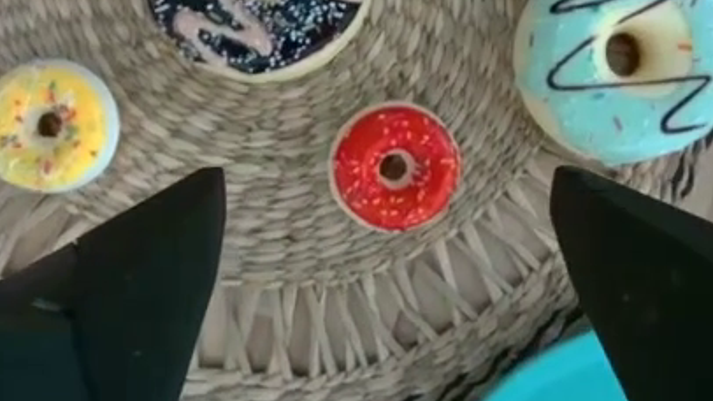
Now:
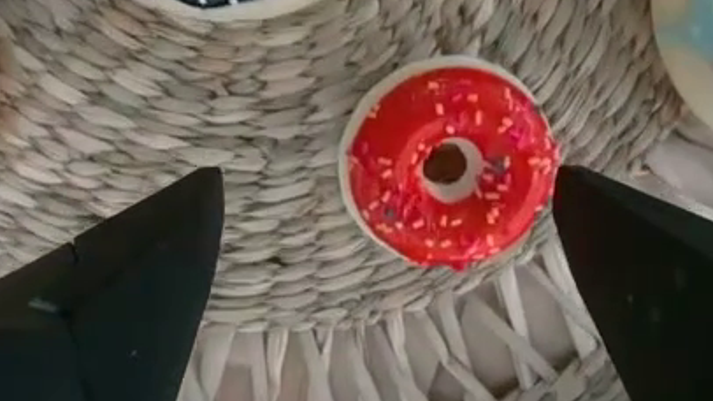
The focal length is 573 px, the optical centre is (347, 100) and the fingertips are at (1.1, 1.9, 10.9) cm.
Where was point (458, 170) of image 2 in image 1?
[402, 172]
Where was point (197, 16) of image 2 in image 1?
[244, 80]
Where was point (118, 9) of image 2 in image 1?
[193, 78]
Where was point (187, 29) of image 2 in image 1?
[234, 89]
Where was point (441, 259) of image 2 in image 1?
[391, 223]
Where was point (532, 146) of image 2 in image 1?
[442, 151]
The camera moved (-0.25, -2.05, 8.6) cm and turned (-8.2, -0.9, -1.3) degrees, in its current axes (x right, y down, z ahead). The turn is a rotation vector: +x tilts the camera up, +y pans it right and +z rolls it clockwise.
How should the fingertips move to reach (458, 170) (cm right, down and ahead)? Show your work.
Match in image 1: (402, 172)
Lens distortion: small
Without the rotation = (402, 172) rotated by (8.2, 0.9, 1.3) degrees = (410, 91)
Parallax in y = 91 − 170 = -79 px
Pixels from centre = 91 − 100 = -9 px
Depth = (focal length × move down − pixels from centre × move ahead) ÷ parallax = (573 × (-2.05) − (-9) × 8.6) ÷ (-79) = (-1174.65 − (-77.4)) ÷ (-79) = -1097.25 ÷ (-79) = 13.9 cm
Right of the camera = (x − centre x) × depth ÷ focal length = (458 − 347) × 13.9 ÷ 573 = 2.7 cm
Down from the camera = (y − centre y) × depth ÷ focal length = (170 − 100) × 13.9 ÷ 573 = 1.7 cm
Offset = (right, down, depth) − fingertips = (2.7, 1.7, 13.9) − (1.1, 1.9, 10.9) = (1.6, -0.2, 3.0) cm
Between the fingers? no
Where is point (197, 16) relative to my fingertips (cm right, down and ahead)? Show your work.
Match in image 1: (244, 80)
Lens distortion: small
Without the rotation = (244, 80) rotated by (8.2, 0.9, 1.3) degrees = (253, -5)
Parallax in x = 253 − 197 = 56 px
Pixels from centre = 253 − 347 = -94 px
Depth = (focal length × move right − pixels from centre × move ahead) ÷ parallax = (573 × (-0.25) − (-94) × 8.6) ÷ 56 = (-143.25 − (-808.4)) ÷ 56 = 665.15 ÷ 56 = 11.9 cm
Right of the camera = (x − centre x) × depth ÷ focal length = (197 − 347) × 11.9 ÷ 573 = -3.1 cm
Down from the camera = (y − centre y) × depth ÷ focal length = (16 − 100) × 11.9 ÷ 573 = -1.7 cm
Offset = (right, down, depth) − fingertips = (-3.1, -1.7, 11.9) − (1.1, 1.9, 10.9) = (-4.2, -3.6, 1.0) cm
Between the fingers? no
